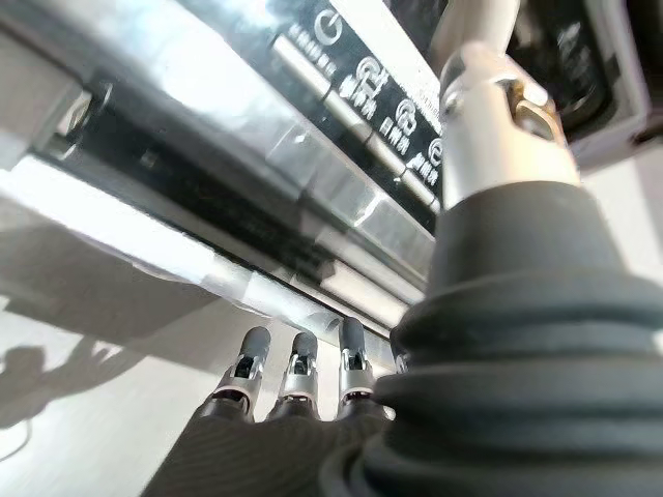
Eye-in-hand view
**Question:** Along the viewing direction, how far away is the point at [137, 100]?
**Answer:** 3.6 inches

**Question:** Could you check which is nearer to the camera, the point at [649, 270] or the point at [160, 88]?
**Answer:** the point at [160, 88]

**Question:** How far does the point at [186, 93] lie from the point of view of this shot?
**Answer:** 3.7 inches

**Question:** Q: distance between the point at [137, 100] and the point at [649, 270]?
**Answer:** 29.4 inches

**Question:** dist the point at [186, 93] to the point at [160, 88]?
**Answer:** 0.3 inches

